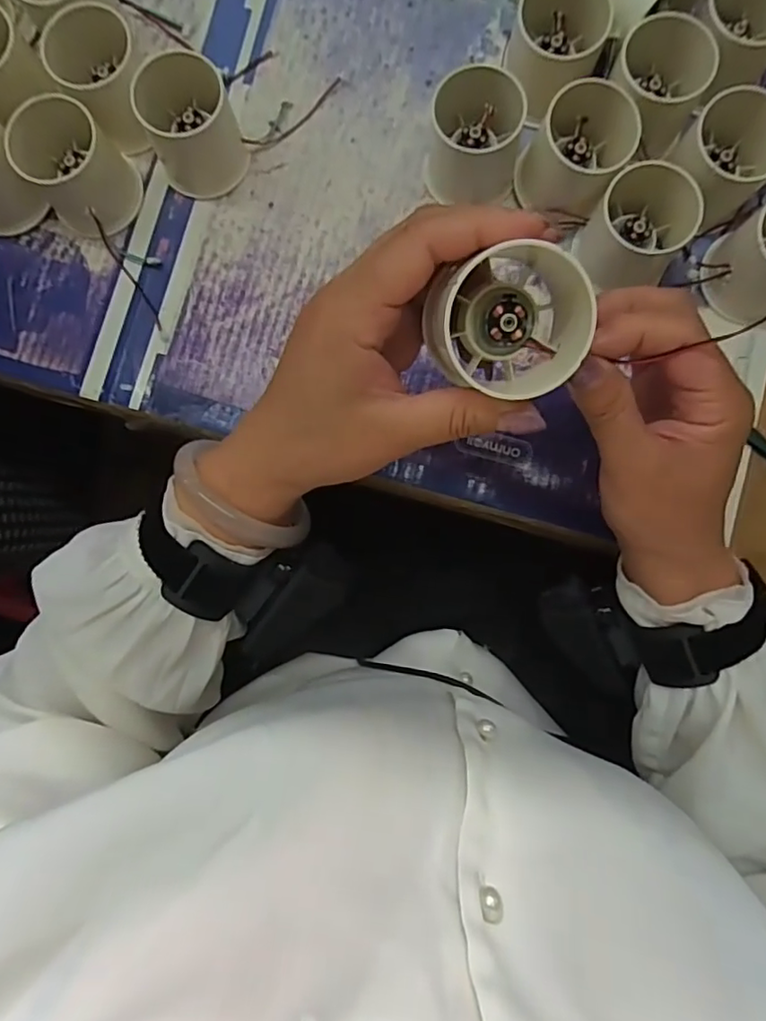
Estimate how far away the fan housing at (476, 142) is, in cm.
33.4
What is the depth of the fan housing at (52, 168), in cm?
33.4
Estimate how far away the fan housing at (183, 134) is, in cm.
33.5
